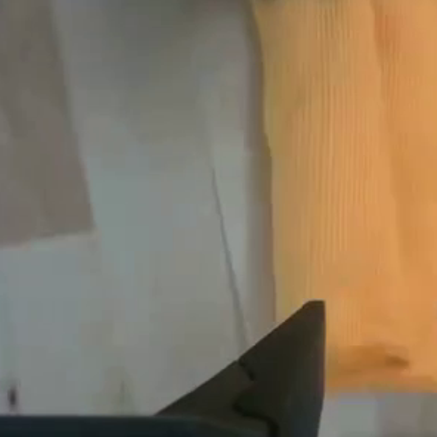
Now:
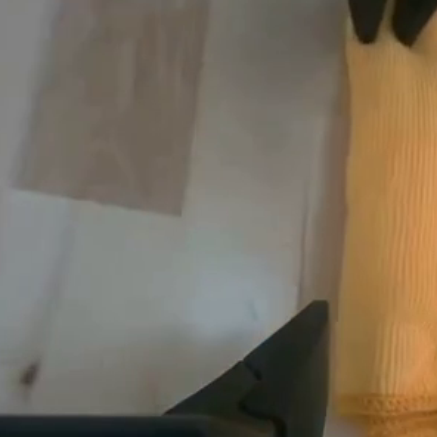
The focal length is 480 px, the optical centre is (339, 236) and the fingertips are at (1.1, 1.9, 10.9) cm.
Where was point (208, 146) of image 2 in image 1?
[96, 152]
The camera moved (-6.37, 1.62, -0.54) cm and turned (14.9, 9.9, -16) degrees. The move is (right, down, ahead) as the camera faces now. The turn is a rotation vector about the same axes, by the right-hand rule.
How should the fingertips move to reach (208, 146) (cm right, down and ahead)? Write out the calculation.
Same point in image 1: (96, 152)
Lens distortion: small
Corrected for the turn = (96, 152) rotated by (-14.9, -9.9, 16) degrees = (10, 194)
Shift in x = 10 − 208 = -198 px
Pixels from centre = 10 − 339 = -329 px
Depth = (focal length × move right − pixels from centre × move ahead) ÷ shift = (480 × (-6.37) − (-329) × (-0.54)) ÷ (-198) = (-3057.6 − 177.66) ÷ (-198) = -3235.26 ÷ (-198) = 16.3 cm
Right of the camera = (x − centre x) × depth ÷ focal length = (208 − 339) × 16.3 ÷ 480 = -4.4 cm
Down from the camera = (y − centre y) × depth ÷ focal length = (146 − 236) × 16.3 ÷ 480 = -3.1 cm
From the fingertips = (right, down, depth) − fingertips = (-4.4, -3.1, 16.3) − (1.1, 1.9, 10.9) = (-5.5, -5.0, 5.4) cm
If I closed now, would that point be between the fingertips? no
